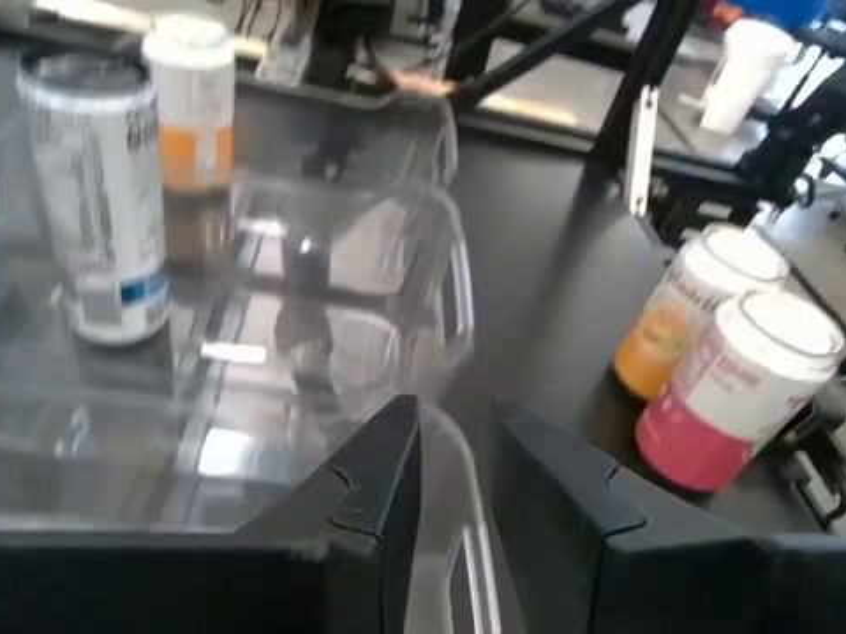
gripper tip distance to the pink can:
9.7 inches
